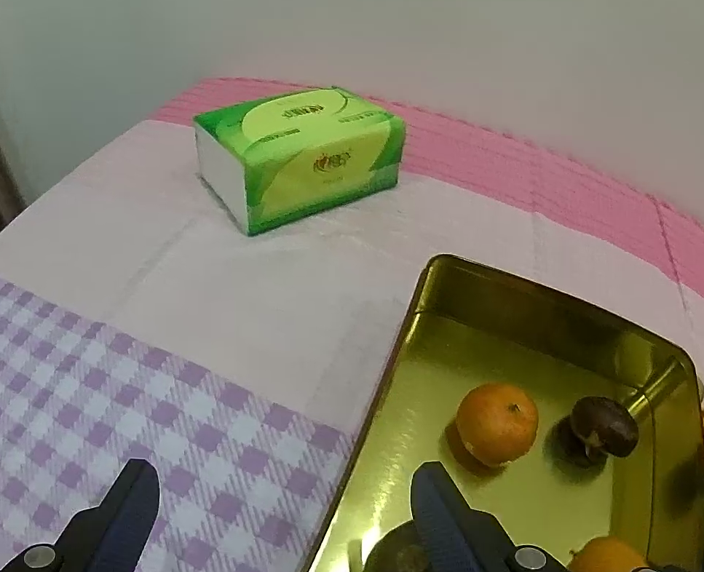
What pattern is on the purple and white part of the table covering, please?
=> A checked gingham pattern
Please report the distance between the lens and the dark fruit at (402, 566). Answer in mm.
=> 159
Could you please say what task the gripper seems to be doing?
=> Possibly picking up or placing items in the tray
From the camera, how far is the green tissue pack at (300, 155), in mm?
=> 313
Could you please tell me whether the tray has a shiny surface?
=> Yes, it's shiny.
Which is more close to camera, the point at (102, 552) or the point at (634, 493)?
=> point at (102, 552)
